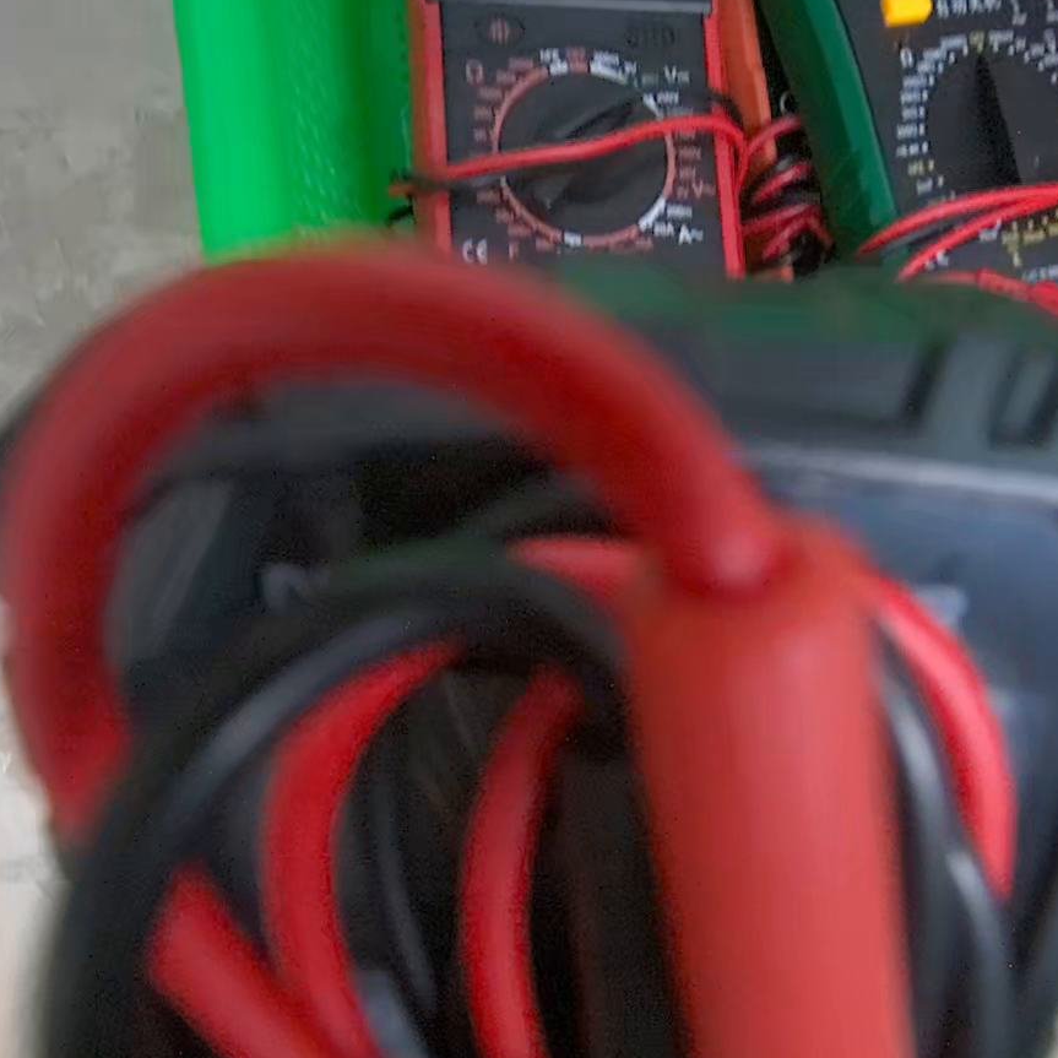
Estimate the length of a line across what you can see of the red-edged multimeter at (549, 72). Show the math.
Actual size ≈ 7.9 cm
Opposite edges: (412, 74), (720, 71)
Size in the image = √((720 - 412)² + (74 - 71)²) = 308 px
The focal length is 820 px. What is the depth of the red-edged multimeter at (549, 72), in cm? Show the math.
Depth = focal length × actual size / size in the image = 820 × 7.9 / 308 = 21.0 cm
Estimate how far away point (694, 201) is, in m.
0.208
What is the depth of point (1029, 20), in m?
0.214
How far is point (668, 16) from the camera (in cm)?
21.4
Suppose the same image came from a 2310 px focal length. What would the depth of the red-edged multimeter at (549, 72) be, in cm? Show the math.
Depth = focal length × actual size / size in the image = 2310 × 7.9 / 308 = 59.2 cm
